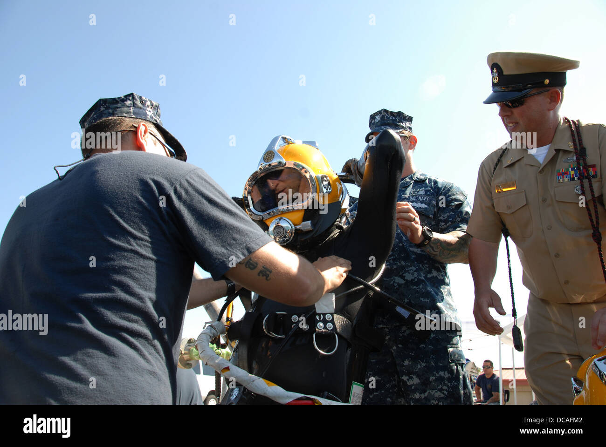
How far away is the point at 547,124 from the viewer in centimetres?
265

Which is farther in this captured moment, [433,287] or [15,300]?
[433,287]

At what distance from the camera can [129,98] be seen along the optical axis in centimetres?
221

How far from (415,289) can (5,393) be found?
2.20 meters

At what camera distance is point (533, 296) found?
8.77 ft

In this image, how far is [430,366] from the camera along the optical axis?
2.66 meters

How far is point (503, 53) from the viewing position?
2803 millimetres

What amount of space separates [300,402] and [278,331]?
0.44 m

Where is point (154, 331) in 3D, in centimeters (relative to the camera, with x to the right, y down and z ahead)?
(-46, 33, 143)

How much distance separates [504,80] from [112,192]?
7.61 ft

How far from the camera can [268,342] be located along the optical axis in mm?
2127

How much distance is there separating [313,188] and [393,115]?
148cm

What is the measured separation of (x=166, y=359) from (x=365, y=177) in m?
1.27

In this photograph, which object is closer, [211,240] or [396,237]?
[211,240]

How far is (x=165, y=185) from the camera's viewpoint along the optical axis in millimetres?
1515

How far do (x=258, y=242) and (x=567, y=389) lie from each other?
1861 mm

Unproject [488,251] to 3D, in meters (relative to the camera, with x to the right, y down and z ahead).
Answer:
(1.13, 0.17, 2.82)

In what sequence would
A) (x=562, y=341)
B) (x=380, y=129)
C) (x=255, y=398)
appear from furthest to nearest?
(x=380, y=129) → (x=562, y=341) → (x=255, y=398)

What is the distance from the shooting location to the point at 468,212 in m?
3.11

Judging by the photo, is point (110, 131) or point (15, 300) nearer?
point (15, 300)

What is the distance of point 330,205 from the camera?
2410mm

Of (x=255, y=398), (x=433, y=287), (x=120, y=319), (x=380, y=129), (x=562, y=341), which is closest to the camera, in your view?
(x=120, y=319)

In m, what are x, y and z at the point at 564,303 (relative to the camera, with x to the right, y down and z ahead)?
(1.40, 0.43, 2.48)
